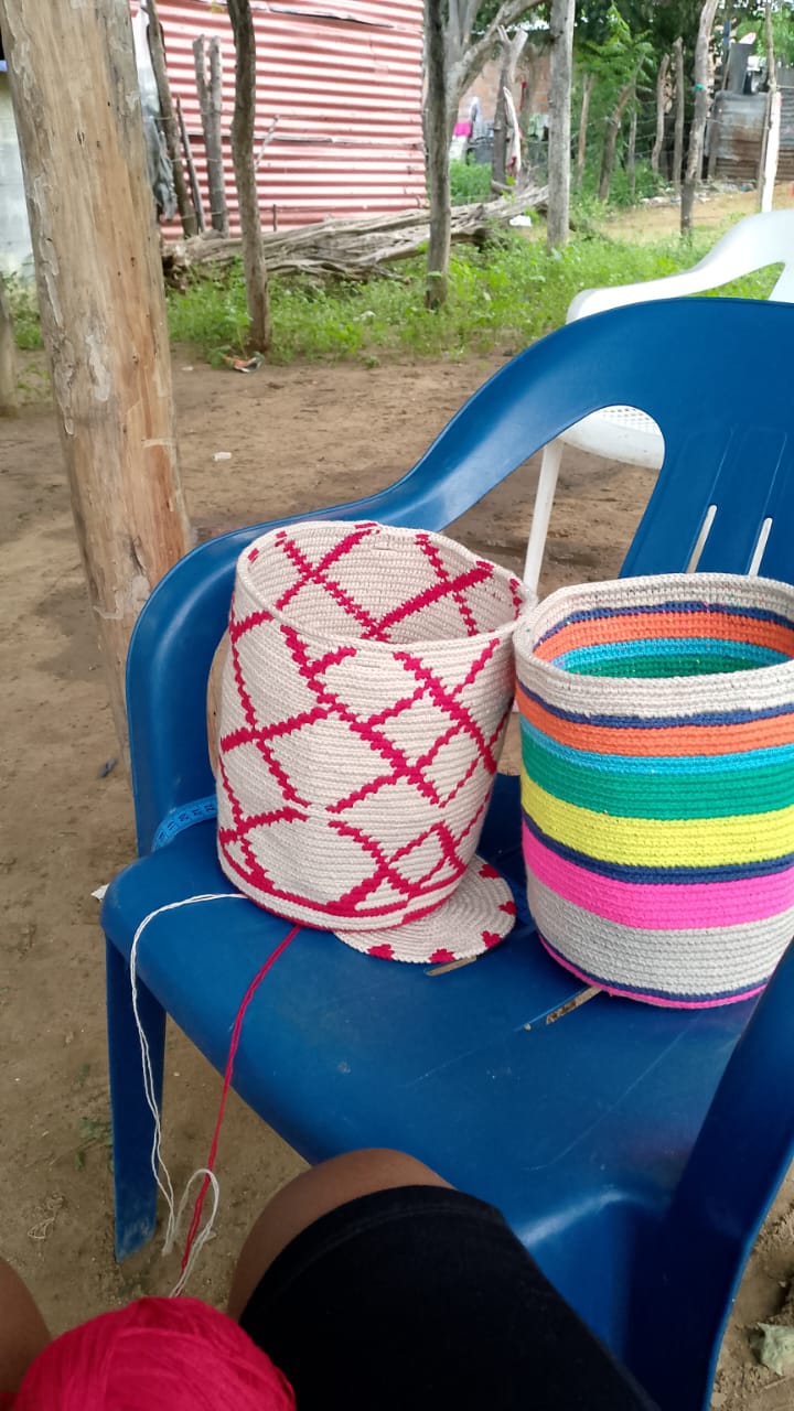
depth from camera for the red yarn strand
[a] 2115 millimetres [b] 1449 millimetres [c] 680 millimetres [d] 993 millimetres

[d] 993 millimetres

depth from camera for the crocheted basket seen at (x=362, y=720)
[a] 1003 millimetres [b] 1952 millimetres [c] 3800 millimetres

[a] 1003 millimetres

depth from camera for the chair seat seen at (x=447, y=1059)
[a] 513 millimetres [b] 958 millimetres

[b] 958 millimetres

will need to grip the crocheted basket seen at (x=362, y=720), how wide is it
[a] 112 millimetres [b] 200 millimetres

[b] 200 millimetres

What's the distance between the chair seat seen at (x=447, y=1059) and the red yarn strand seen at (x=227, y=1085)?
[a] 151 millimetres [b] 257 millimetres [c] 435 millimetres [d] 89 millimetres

[a] 151 millimetres

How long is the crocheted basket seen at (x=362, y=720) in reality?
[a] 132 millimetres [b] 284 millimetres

[b] 284 millimetres

